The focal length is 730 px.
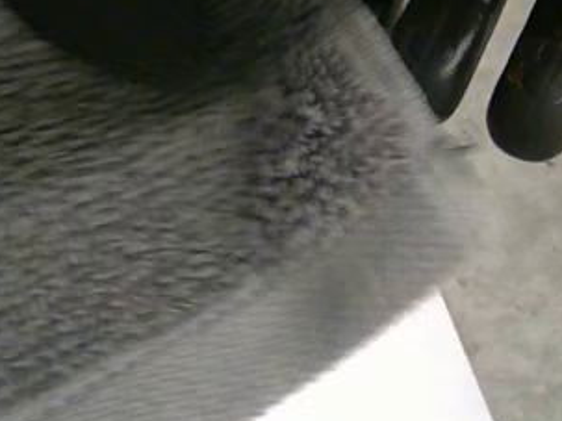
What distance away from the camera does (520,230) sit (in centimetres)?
53.8

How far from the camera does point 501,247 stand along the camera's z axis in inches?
21.49

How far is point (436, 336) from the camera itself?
1.771 ft

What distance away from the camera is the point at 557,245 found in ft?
1.744
